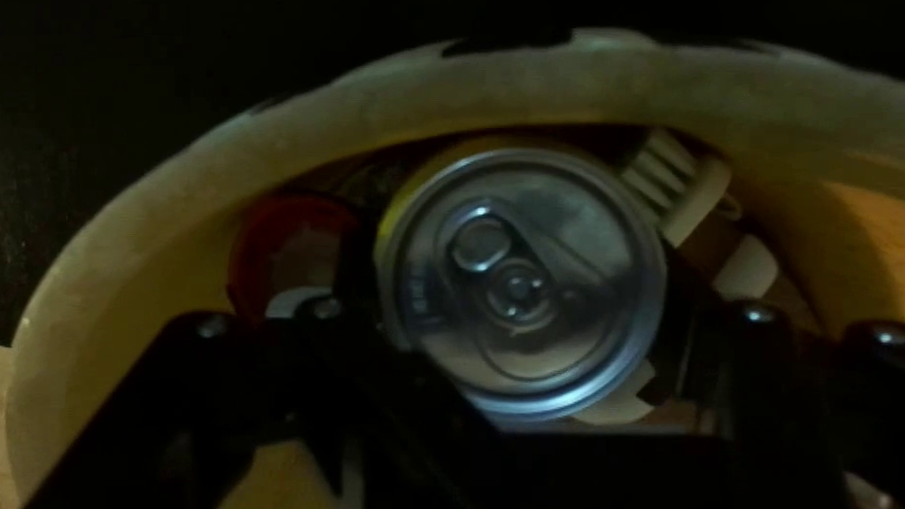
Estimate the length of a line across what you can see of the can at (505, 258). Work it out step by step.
True size ≈ 5.7 cm
Endpoints: (404, 182), (641, 361)
Apparent size = √((641 - 404)² + (361 - 182)²) = 297 px
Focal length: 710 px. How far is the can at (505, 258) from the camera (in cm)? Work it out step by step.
Distance from the camera = focal length · true size / apparent size = 710 · 5.7 / 297 = 13.6 cm
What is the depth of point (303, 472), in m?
0.307
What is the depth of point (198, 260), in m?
0.186
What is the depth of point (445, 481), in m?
0.077
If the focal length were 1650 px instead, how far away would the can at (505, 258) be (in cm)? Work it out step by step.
Distance from the camera = focal length · true size / apparent size = 1650 · 5.7 / 297 = 31.7 cm
